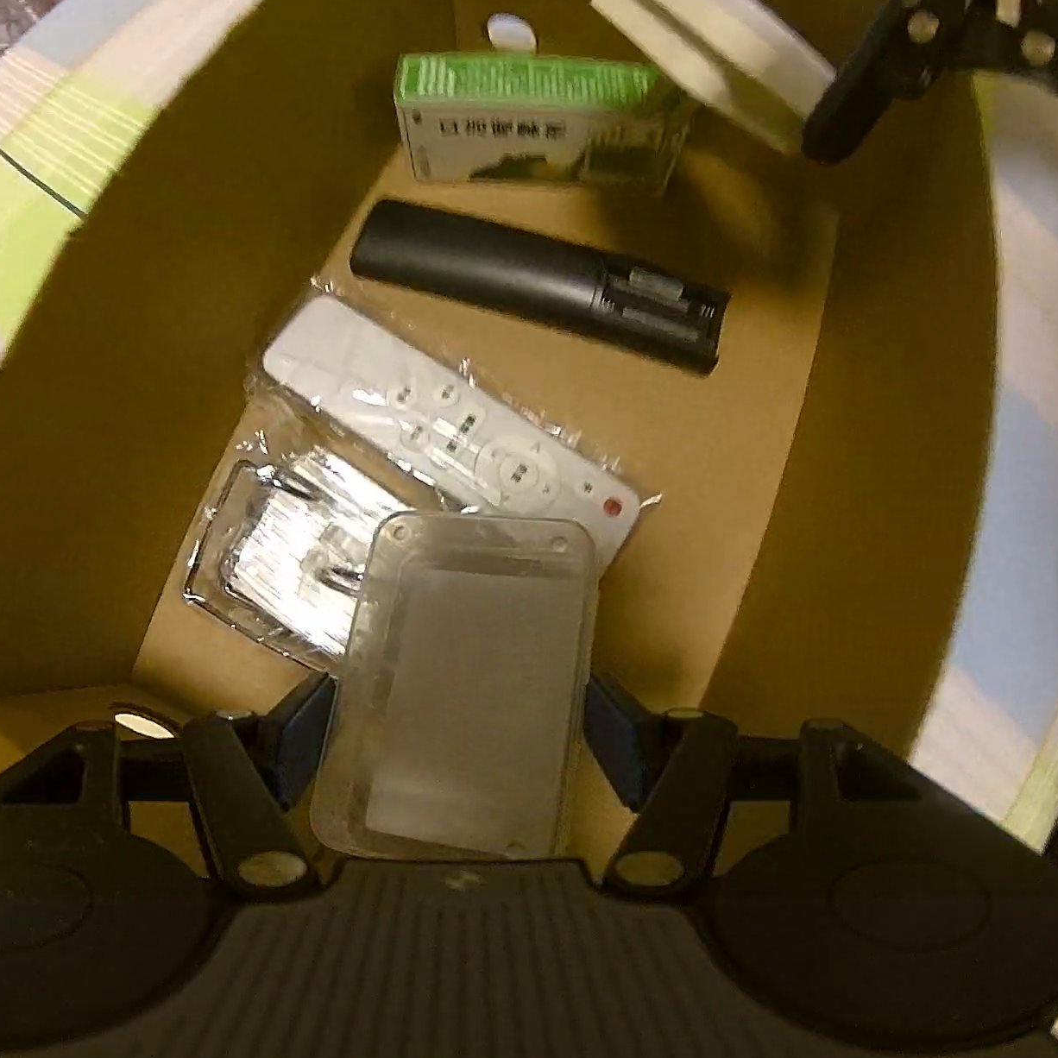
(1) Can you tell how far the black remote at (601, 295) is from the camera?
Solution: 23.6 centimetres.
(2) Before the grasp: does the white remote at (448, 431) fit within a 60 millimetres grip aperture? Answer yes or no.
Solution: Yes.
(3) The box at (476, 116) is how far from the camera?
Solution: 21.0 centimetres.
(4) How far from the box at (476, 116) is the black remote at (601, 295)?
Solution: 8.6 centimetres.
